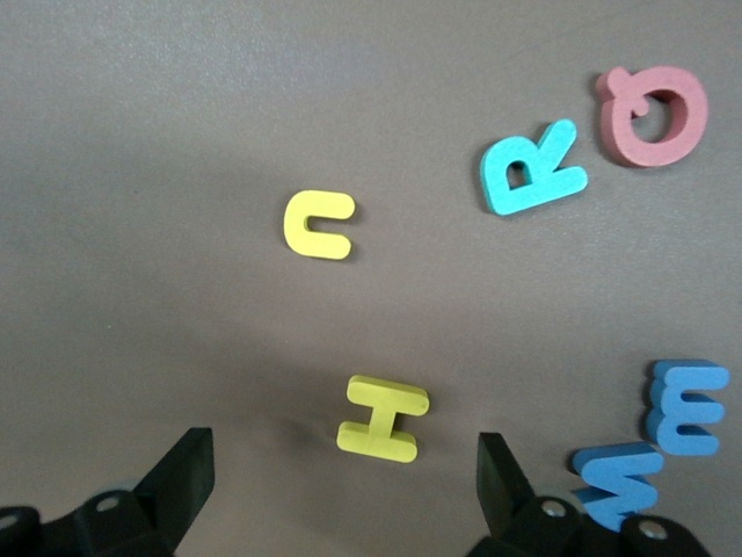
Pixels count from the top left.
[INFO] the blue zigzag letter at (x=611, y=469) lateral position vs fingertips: 0.10m right
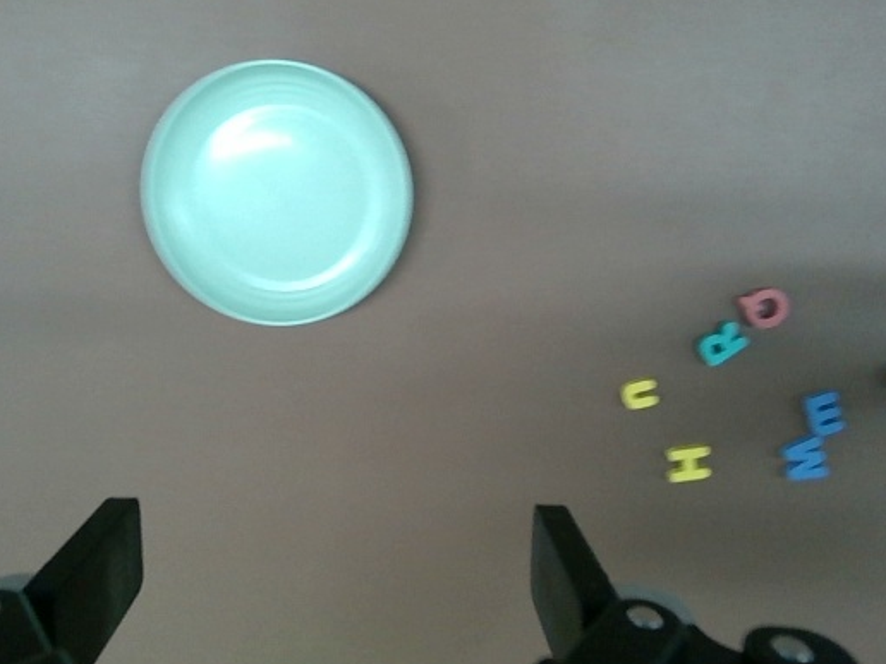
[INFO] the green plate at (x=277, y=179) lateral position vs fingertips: 0.07m left
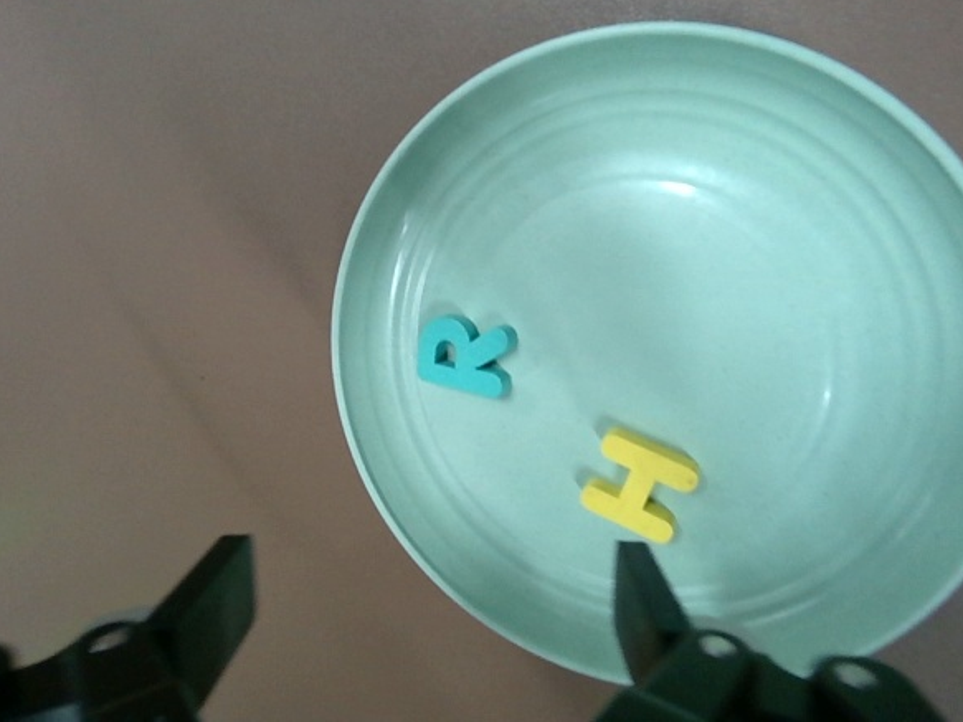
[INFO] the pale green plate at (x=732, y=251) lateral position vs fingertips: 0.09m right
